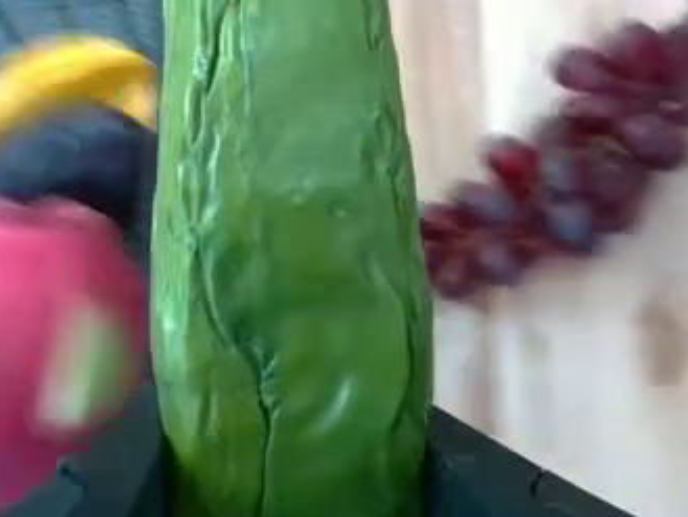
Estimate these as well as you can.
[request] If I'm looking through this camera, how far away is the green cucumber @ (287, 273) in millimeters? Answer in a sentence.
[reply] The distance between the lens and the green cucumber @ (287, 273) is 76mm.
[request] For the log: distance between the green cucumber @ (287, 273) and pixel (47, 162) in millimeters? Answer in a sentence.
[reply] The segment joining the green cucumber @ (287, 273) and pixel (47, 162) has a length of 165mm.
[request] Between pixel (47, 162) and pixel (7, 459), what's closest to the camera? Answer in a sentence.
[reply] In this photo, of pixel (47, 162) and pixel (7, 459), the one closer to the camera is pixel (7, 459).
[request] Pick the nearer of pixel (396, 266) and pixel (578, 34). Answer in a sentence.
[reply] Between pixel (396, 266) and pixel (578, 34), the one closer to the camera is pixel (396, 266).
[request] How far back from the lens is pixel (540, 197) in millimeters? Answer in a sentence.
[reply] Along the camera's viewing axis, pixel (540, 197) is 276mm out.
[request] Checking: how far is pixel (645, 82) from my camera right now in millimeters? Answer in a sentence.
[reply] From the lens, pixel (645, 82) is about 284mm away.
[request] How far is pixel (517, 26) from me, looking through this camera in millimeters? Answer in a sentence.
[reply] The distance from the camera to pixel (517, 26) comes out to 336mm.
